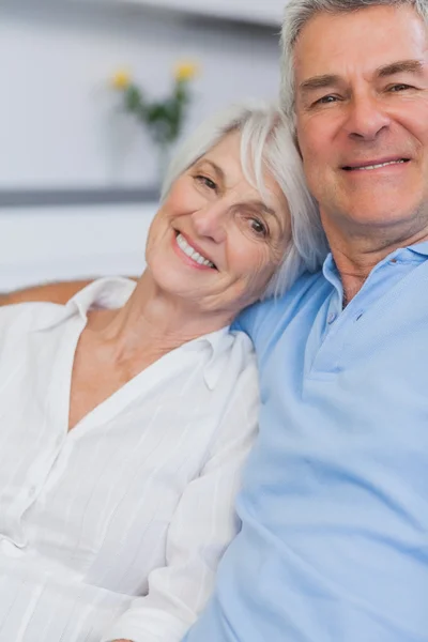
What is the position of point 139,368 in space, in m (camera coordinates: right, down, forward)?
(-0.14, 0.09, 1.61)

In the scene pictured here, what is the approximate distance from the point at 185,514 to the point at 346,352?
39 centimetres

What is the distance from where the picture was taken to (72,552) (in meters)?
1.46

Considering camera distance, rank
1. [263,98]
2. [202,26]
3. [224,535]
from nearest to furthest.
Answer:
[224,535] → [263,98] → [202,26]

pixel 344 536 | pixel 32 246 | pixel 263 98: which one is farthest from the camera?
pixel 32 246

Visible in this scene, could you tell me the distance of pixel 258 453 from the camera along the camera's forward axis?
1396 mm

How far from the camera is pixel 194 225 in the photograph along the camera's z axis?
62.4 inches

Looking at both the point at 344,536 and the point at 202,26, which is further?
the point at 202,26

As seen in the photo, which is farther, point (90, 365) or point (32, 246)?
point (32, 246)

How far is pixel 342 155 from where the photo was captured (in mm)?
1439

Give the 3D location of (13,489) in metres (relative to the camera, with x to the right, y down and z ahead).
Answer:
(-0.36, 0.30, 1.50)

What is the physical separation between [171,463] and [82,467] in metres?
0.16

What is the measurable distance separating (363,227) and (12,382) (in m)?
0.74

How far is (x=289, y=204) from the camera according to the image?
158 cm

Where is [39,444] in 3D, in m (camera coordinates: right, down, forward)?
(-0.32, 0.23, 1.53)

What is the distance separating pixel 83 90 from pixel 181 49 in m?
0.60

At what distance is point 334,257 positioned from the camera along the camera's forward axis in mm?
1537

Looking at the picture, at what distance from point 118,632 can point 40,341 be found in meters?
0.62

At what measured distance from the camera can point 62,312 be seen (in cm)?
172

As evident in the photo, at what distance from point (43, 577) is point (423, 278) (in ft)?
2.69

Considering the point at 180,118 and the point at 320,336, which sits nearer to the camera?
the point at 320,336

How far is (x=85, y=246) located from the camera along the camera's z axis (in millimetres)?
3551

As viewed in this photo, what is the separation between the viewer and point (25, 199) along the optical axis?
11.5 feet
